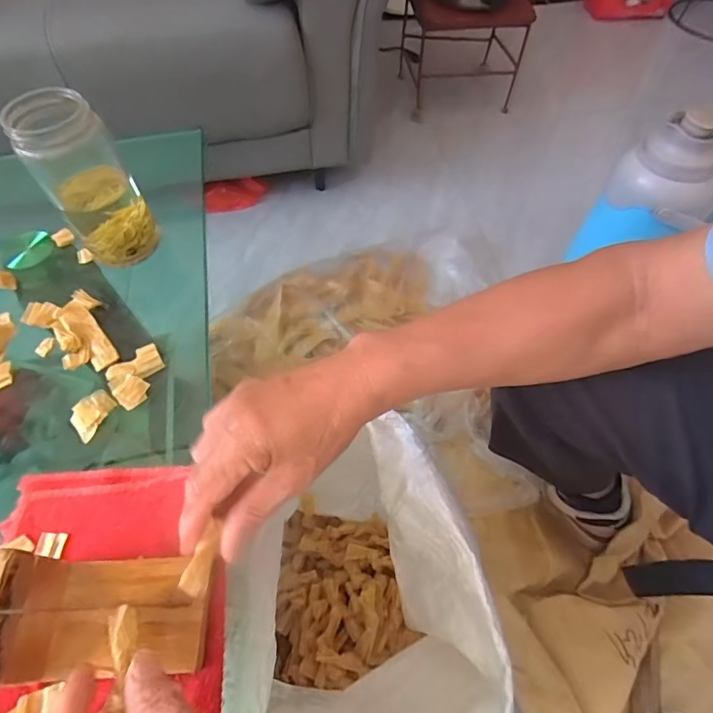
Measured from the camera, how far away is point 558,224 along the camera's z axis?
1.58 m

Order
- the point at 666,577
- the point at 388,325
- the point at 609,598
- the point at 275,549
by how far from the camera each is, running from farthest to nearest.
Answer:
the point at 388,325, the point at 609,598, the point at 666,577, the point at 275,549

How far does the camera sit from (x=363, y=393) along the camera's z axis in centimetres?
28.7

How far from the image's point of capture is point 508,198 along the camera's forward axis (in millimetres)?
1507

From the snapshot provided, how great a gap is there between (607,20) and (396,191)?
127.4 cm

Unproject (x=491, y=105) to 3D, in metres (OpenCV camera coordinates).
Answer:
(0.410, -0.769, 1.315)

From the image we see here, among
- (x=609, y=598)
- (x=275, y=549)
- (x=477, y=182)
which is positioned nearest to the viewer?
(x=275, y=549)

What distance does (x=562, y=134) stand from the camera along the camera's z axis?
1.52 meters

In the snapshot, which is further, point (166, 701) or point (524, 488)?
point (524, 488)

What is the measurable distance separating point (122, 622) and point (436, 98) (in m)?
1.36

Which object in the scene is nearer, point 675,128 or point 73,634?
point 73,634

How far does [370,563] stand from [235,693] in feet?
0.93

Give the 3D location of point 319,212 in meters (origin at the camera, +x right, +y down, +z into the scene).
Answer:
(-0.089, -0.346, 1.045)

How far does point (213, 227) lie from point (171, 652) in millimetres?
881

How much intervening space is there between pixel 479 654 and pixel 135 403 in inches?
15.44

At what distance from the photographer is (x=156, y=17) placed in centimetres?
77.0

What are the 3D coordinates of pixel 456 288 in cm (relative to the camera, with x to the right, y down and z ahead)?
(20.8, -14.6, 93.6)

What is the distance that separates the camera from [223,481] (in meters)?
0.27

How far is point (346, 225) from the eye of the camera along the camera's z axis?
3.389 ft

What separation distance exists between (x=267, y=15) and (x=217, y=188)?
0.41m

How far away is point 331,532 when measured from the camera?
25.89 inches

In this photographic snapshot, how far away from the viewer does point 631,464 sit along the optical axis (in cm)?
39.9

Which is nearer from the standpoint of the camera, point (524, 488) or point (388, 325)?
point (524, 488)
